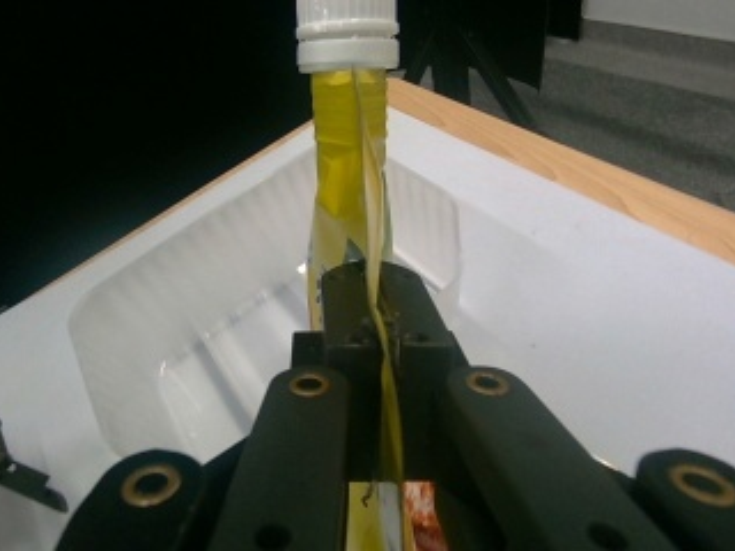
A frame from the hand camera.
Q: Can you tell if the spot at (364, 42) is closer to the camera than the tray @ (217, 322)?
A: yes
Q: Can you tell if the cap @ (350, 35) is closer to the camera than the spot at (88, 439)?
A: yes
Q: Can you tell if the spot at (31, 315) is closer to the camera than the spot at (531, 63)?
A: yes
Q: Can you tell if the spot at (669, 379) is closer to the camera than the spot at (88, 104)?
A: yes
